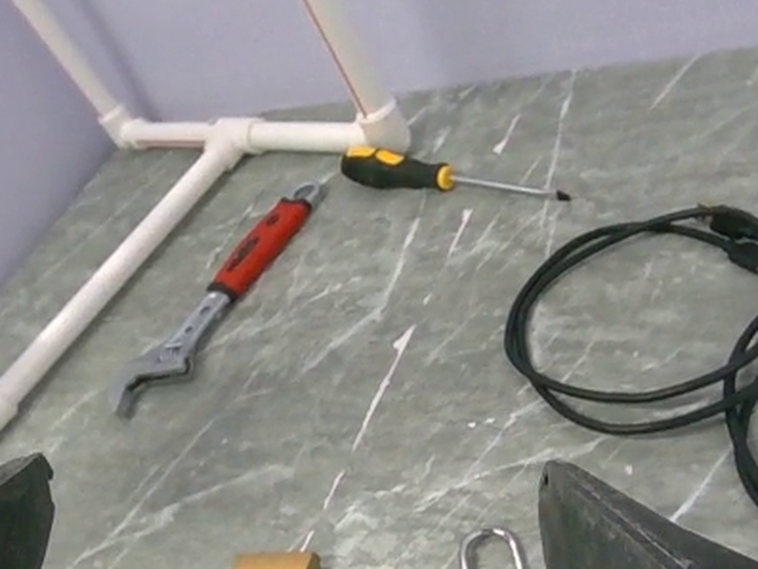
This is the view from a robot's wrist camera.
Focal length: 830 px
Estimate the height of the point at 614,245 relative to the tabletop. Its height is 0.000 meters.
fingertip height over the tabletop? I'd estimate 0.261 meters.
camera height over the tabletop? The camera is at 0.369 meters.
